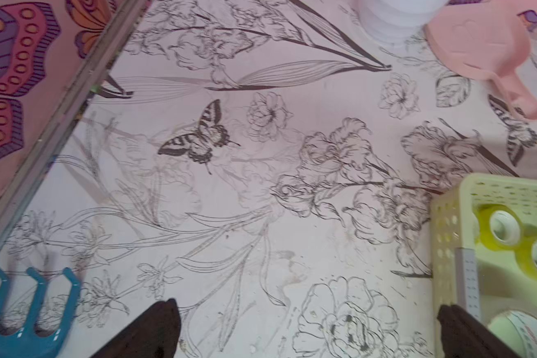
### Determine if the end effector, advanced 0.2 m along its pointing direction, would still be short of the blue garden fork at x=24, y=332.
No

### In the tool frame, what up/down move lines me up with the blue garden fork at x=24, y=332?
Move the gripper 156 mm down.

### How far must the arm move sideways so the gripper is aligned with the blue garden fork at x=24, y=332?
Looks like 260 mm to the left.

